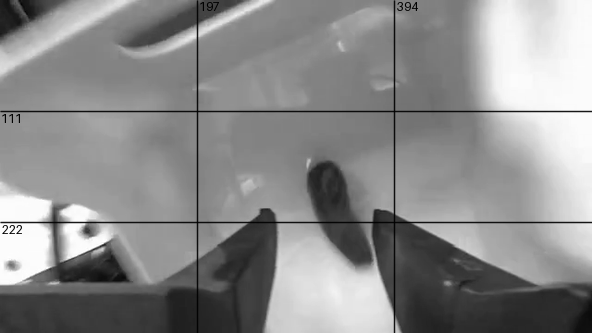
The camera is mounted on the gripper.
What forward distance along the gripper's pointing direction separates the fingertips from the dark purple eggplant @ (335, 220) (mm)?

Looking down the gripper's axis, the fingertips are behind the dark purple eggplant @ (335, 220) by 47 mm.

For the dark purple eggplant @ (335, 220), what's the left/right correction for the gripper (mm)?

Relative to the jaws, the side-to-side position of the dark purple eggplant @ (335, 220) is 10 mm to the right.

